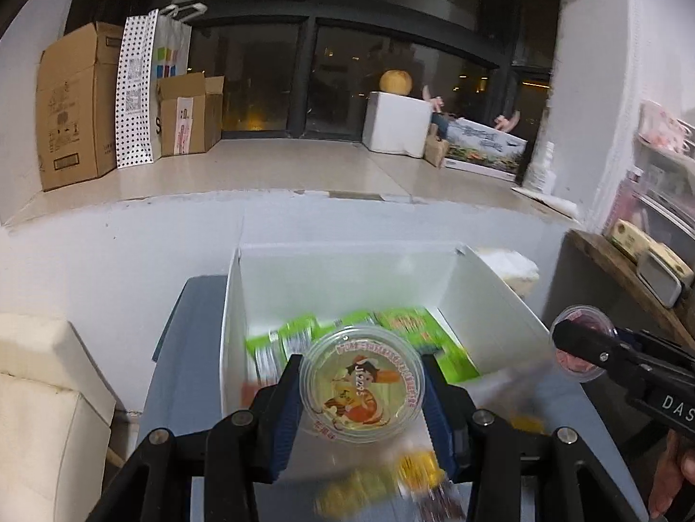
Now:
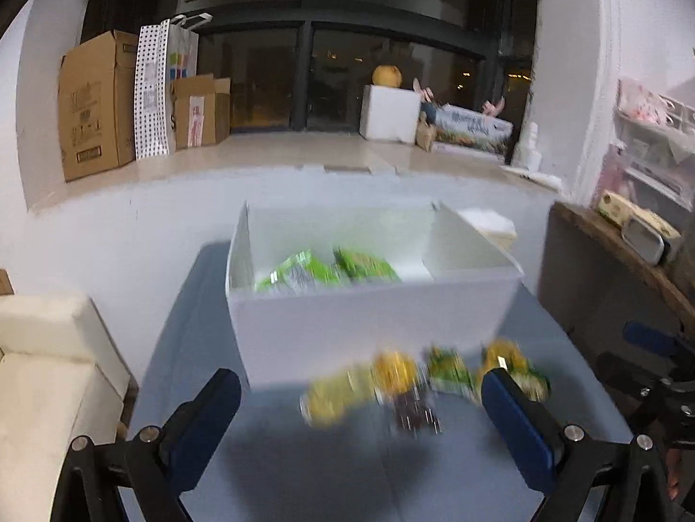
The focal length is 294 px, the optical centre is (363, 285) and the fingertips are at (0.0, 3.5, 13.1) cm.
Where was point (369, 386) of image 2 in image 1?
[391, 481]
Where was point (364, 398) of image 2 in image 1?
[387, 493]
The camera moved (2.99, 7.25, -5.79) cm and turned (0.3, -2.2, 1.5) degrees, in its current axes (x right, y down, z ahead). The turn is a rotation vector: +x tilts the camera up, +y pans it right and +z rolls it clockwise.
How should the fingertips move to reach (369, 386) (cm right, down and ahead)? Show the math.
Match in image 1: (391, 481)
Lens distortion: too large to triangulate
Depth by eye ≈ 26.6 cm
Right of the camera ≈ 0.6 cm
Down from the camera ≈ 9.5 cm
Offset = (right, down, depth) - fingertips = (0.6, 9.5, 26.6) - (0.0, 3.5, 13.1) = (0.6, 6.0, 13.5) cm
If I closed now, would that point be between the fingertips? no
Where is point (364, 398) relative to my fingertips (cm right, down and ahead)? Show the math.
Match in image 1: (387, 493)
Lens distortion: too large to triangulate
Depth by eye ≈ 26.4 cm
Right of the camera ≈ 0.2 cm
Down from the camera ≈ 10.6 cm
Offset = (right, down, depth) - fingertips = (0.2, 10.6, 26.4) - (0.0, 3.5, 13.1) = (0.2, 7.1, 13.3) cm
If I closed now, would that point be between the fingertips? no
